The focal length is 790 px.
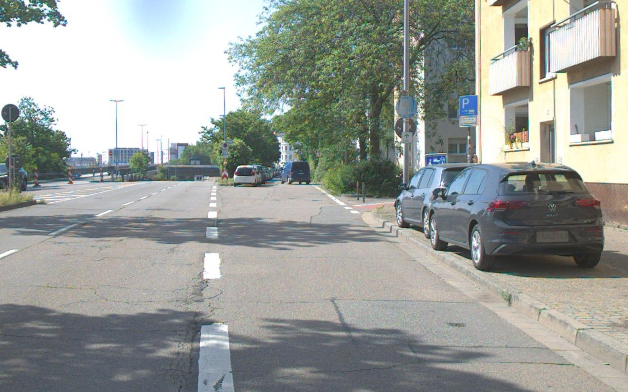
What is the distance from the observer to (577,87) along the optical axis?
771 inches

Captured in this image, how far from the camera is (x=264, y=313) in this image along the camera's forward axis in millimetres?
8220

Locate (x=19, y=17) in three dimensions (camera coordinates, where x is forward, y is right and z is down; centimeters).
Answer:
(2092, -796, -461)

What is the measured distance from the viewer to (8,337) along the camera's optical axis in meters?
7.05

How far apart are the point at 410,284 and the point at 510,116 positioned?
1591 cm

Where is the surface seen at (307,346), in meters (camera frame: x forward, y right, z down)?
(6.81, -0.06, 1.23)

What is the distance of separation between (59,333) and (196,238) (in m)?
8.97

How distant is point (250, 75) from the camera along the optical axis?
44814 mm

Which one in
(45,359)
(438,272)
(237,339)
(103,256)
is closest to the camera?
(45,359)

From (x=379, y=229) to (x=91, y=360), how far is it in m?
13.1

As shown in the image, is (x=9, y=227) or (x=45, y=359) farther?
(x=9, y=227)

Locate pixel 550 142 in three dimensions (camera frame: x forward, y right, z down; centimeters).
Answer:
(2176, 653, -142)

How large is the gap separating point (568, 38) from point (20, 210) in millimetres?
16704

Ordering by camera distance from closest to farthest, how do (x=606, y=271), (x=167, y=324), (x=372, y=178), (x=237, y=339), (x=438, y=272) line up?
(x=237, y=339) → (x=167, y=324) → (x=606, y=271) → (x=438, y=272) → (x=372, y=178)

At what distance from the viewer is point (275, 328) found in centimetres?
748

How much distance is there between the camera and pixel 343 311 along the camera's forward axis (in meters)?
8.46

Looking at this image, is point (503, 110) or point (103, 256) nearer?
point (103, 256)

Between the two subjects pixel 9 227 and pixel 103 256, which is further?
pixel 9 227

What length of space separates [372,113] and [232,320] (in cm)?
3669

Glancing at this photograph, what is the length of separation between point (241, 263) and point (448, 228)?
3516 millimetres

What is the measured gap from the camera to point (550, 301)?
8.58 metres

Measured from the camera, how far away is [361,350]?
6.67 metres

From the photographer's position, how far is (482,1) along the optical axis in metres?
27.9
